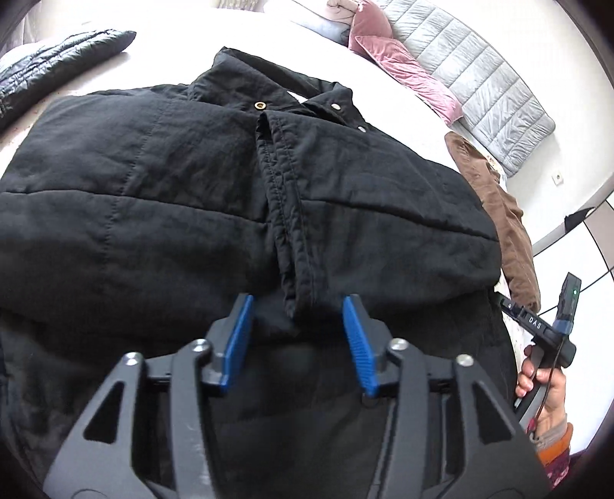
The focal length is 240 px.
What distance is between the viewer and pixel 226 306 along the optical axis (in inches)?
4.24

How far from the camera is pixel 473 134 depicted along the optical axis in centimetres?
103.9

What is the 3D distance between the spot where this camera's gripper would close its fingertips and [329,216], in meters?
0.054

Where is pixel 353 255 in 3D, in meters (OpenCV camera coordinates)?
(0.032, 0.008, 0.136)

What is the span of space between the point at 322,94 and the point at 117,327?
0.953 ft

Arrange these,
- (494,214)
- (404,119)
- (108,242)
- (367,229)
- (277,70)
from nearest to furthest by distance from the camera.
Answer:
(108,242), (367,229), (277,70), (494,214), (404,119)

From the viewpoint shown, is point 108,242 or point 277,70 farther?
point 277,70

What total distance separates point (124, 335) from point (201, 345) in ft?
0.175

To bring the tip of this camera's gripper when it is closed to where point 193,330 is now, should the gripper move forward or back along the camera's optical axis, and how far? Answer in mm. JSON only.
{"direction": "back", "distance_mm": 30}

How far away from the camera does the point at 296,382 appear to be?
115mm

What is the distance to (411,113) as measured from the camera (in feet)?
1.980

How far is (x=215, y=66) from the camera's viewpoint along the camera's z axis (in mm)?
191

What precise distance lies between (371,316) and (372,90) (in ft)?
2.125

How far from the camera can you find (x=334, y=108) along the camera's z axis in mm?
231

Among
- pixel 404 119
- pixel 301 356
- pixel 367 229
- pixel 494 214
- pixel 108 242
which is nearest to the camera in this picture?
pixel 108 242

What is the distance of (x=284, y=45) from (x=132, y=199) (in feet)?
2.217

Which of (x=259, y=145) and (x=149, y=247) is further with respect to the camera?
(x=259, y=145)

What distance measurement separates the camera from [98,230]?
0.080 m

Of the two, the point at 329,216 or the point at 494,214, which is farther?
the point at 494,214

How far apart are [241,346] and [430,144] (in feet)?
2.072

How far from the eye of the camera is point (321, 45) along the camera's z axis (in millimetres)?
695

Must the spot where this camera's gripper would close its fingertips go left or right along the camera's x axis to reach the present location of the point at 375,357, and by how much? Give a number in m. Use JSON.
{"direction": "right", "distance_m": 0.026}

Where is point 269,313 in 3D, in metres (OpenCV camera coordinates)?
(-0.015, 0.038, 0.123)

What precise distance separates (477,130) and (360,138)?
4.763 feet

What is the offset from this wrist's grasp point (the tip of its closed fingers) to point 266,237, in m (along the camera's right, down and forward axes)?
(-0.018, -0.038, 0.002)

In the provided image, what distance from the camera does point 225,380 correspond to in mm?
62

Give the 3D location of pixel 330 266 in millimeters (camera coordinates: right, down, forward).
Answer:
(17, 13, 129)
